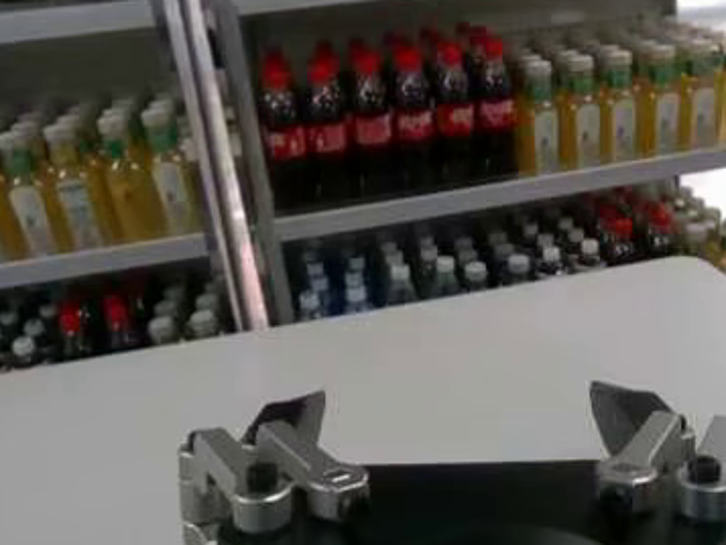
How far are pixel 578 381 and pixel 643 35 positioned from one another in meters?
0.970

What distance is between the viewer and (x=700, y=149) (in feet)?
3.770

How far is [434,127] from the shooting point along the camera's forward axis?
3.654 ft

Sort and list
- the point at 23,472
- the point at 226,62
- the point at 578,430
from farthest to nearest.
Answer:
the point at 226,62
the point at 23,472
the point at 578,430

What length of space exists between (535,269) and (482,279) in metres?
0.103

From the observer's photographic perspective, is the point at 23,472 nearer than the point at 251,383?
Yes

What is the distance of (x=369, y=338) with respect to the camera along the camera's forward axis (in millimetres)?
580

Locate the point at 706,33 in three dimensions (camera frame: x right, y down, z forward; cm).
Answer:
(63.3, -44.0, 116.1)

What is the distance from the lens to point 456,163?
1.137 meters

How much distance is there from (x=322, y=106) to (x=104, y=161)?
0.352m

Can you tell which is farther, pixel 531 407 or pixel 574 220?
pixel 574 220

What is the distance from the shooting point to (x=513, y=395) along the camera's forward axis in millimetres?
476

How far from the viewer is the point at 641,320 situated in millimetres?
541

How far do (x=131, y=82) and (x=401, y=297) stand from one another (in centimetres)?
69.3

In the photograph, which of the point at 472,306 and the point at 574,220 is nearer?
the point at 472,306

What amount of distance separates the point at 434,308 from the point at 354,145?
0.569 metres

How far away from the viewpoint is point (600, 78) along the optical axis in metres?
1.116

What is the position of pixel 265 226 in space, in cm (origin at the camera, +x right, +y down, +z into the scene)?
(-15.0, -7.3, 109.5)

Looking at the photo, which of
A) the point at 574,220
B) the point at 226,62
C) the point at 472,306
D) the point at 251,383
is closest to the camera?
the point at 251,383

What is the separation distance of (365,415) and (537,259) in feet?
2.668

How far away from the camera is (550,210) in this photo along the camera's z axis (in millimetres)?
1378

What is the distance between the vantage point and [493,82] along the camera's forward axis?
108.5cm

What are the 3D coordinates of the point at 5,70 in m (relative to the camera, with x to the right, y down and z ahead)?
(-0.667, -0.382, 1.345)
